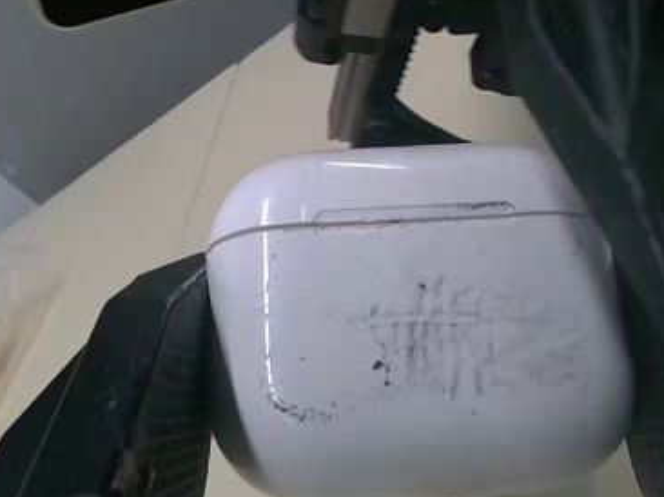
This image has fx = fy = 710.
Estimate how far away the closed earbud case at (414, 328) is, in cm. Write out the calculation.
Physical span ≈ 4.6 cm
Edge pixels: (218, 337), (618, 319)
Span in pixels = √((618 − 218)² + (337 − 319)²) = 400 px
Distance = focal length × physical span / span in pixels = 710 × 4.6 / 400 = 8.2 cm
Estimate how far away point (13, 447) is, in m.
0.063
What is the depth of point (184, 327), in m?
0.079
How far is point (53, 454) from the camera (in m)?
0.062
